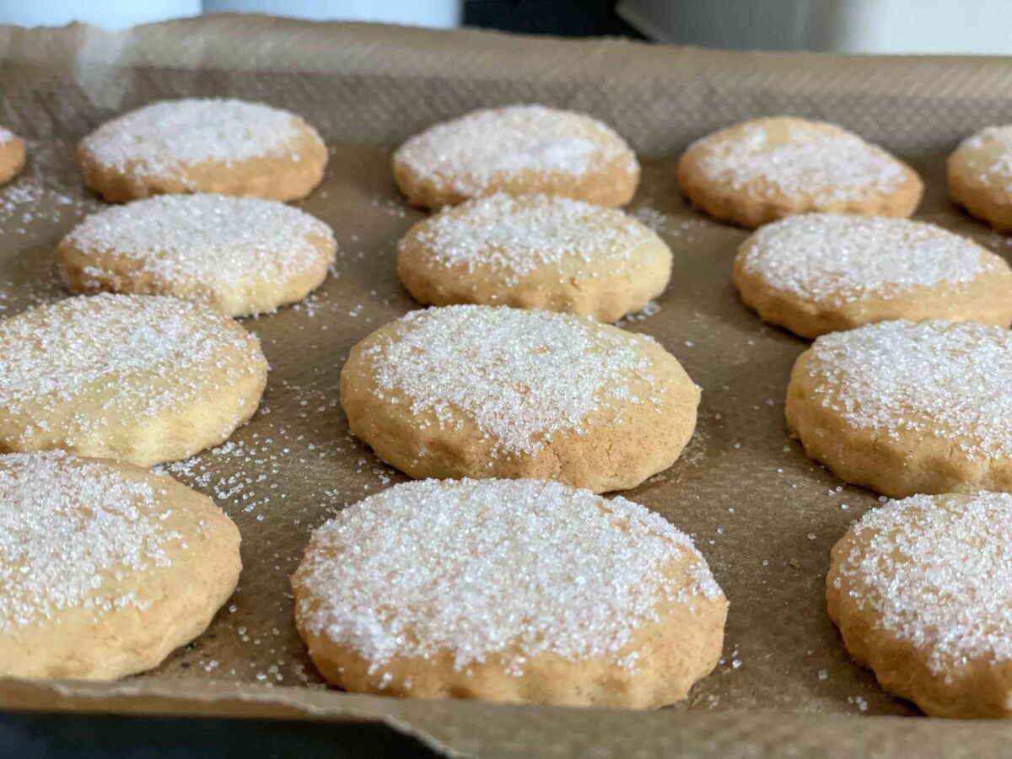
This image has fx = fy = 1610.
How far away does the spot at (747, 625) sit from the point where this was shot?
Looks like 0.251 m.
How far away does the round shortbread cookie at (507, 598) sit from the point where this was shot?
Looks like 0.235 m.
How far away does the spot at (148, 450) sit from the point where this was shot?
Looks like 0.276 m.
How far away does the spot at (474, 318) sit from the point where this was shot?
Looks like 0.304 m.
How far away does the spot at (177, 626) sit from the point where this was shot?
Looks like 0.237 m.
